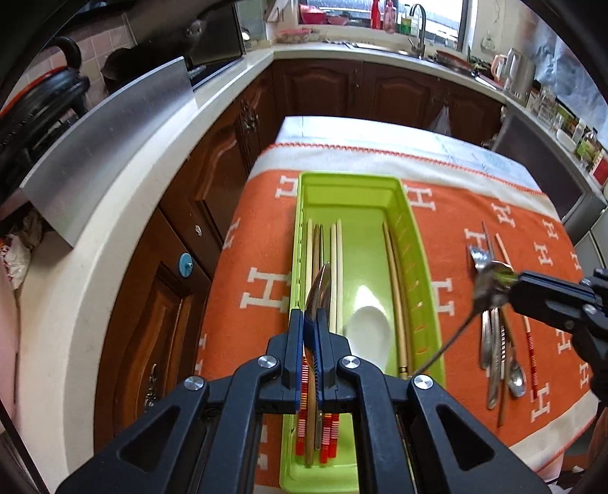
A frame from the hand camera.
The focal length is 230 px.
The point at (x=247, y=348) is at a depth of 194 millimeters.
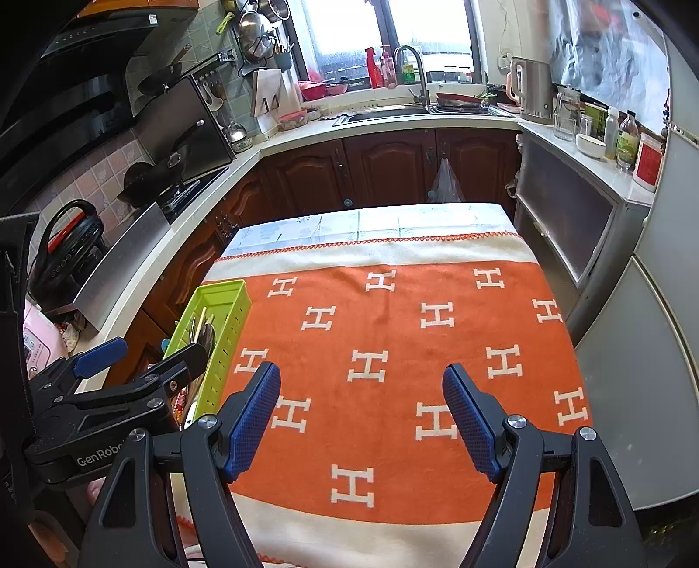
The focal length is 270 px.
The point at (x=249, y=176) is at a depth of 895 millimeters.
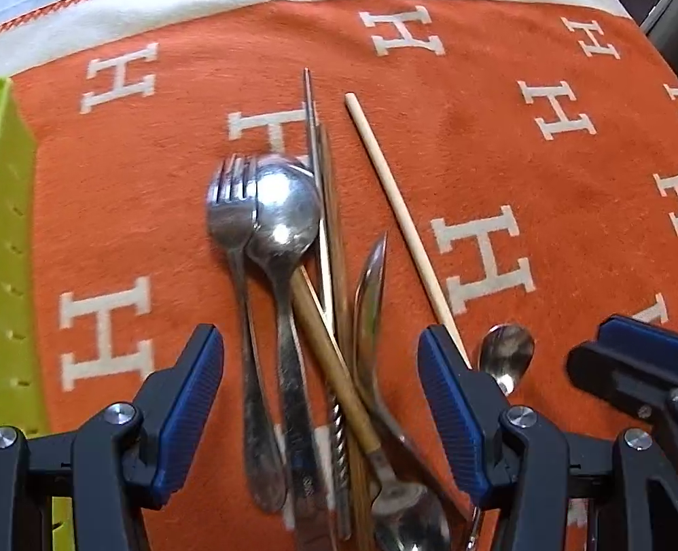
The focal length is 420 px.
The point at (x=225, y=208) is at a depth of 164 millimeters.
